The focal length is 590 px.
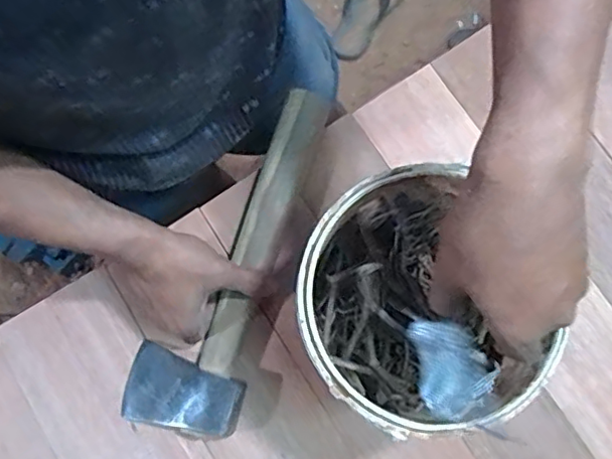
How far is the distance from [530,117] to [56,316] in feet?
1.604

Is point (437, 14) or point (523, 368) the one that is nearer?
point (523, 368)

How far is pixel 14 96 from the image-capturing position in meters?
0.340

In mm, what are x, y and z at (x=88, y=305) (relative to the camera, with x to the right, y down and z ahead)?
(-216, 75, 588)

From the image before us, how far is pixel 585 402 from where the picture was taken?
1.859ft

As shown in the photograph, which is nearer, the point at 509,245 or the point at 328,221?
the point at 509,245

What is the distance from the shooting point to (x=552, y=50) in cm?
27.0

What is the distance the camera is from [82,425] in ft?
1.854

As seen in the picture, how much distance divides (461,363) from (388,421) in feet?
0.206

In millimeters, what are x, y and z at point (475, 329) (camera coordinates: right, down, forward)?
(100, 59, 348)

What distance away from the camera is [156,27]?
36.4 centimetres

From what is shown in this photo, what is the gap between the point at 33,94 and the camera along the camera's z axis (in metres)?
0.347

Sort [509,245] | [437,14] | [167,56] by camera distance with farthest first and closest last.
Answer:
[437,14] → [167,56] → [509,245]

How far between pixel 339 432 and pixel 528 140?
37.1 centimetres

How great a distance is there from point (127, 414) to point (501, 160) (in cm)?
43.9

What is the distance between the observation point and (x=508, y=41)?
278mm

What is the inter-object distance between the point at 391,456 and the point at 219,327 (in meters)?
0.199

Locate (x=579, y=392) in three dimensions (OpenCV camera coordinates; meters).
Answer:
(0.262, 0.156, 0.569)

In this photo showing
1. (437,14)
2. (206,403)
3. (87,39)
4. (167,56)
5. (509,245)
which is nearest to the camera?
(509,245)

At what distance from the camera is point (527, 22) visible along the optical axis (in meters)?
0.271

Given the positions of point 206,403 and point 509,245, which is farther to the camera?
point 206,403

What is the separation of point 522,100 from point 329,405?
37.5cm

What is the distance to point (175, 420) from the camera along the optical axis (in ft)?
1.769
